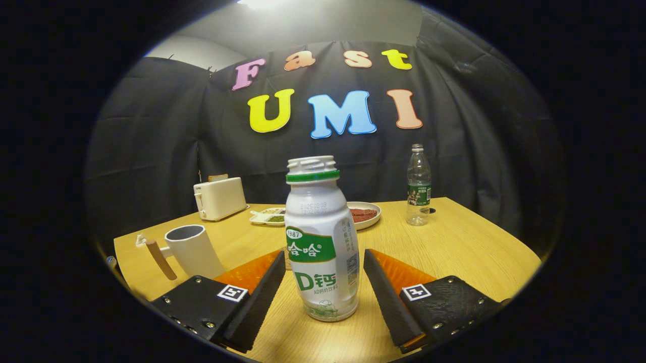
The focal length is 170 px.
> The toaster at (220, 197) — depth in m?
Around 0.605 metres.
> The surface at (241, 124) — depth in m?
Around 1.004 metres.
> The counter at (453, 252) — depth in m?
Around 0.221 metres.
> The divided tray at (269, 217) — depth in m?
Around 0.539 metres.
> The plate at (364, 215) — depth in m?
Around 0.481 metres.
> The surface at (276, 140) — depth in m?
Around 0.956 metres.
